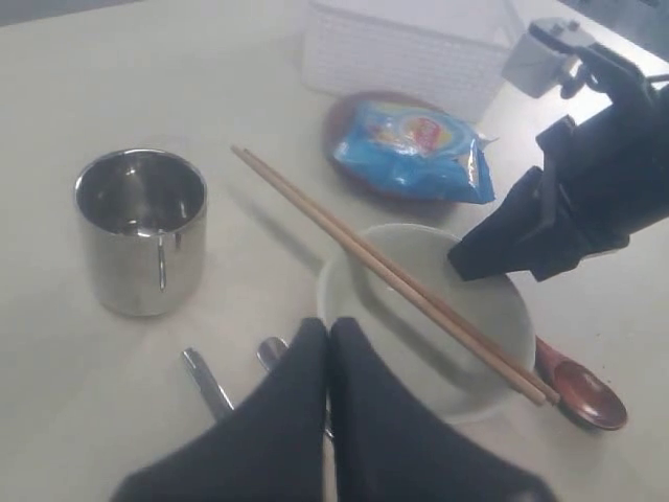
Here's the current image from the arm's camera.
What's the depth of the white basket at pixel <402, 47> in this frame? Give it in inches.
20.0 in
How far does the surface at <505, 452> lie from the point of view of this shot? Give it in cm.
32.7 cm
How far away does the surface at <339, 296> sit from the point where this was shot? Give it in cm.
35.0 cm
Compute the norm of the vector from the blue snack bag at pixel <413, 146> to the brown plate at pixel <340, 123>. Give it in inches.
3.1 in
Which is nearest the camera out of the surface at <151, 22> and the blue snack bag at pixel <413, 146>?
the blue snack bag at pixel <413, 146>
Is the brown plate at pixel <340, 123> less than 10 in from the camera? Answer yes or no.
no
